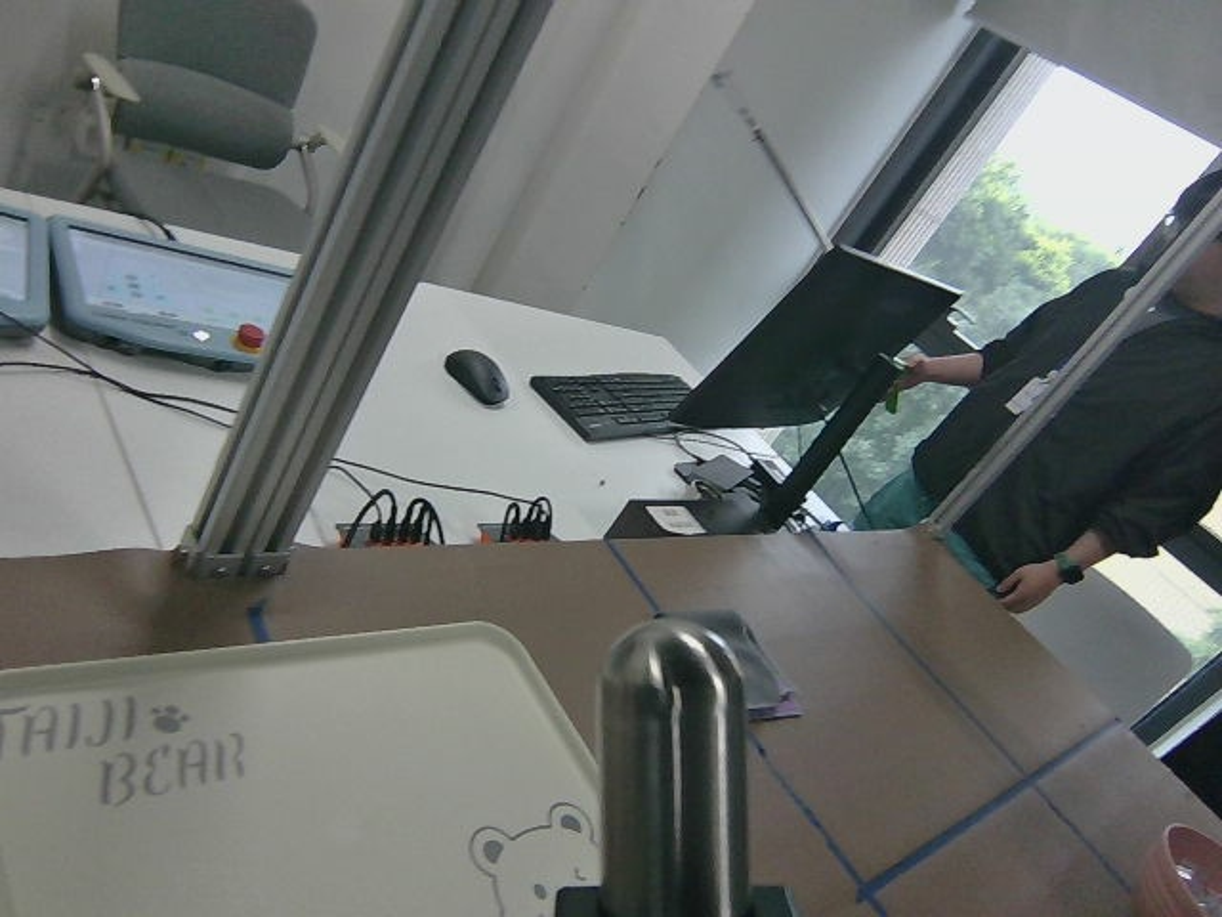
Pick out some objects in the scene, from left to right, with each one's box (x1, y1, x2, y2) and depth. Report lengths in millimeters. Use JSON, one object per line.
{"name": "cream plastic tray", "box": [0, 623, 600, 917], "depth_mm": 525}
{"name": "black computer mouse", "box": [445, 350, 510, 407], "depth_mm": 1143}
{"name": "black keyboard", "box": [531, 373, 691, 441], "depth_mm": 1321}

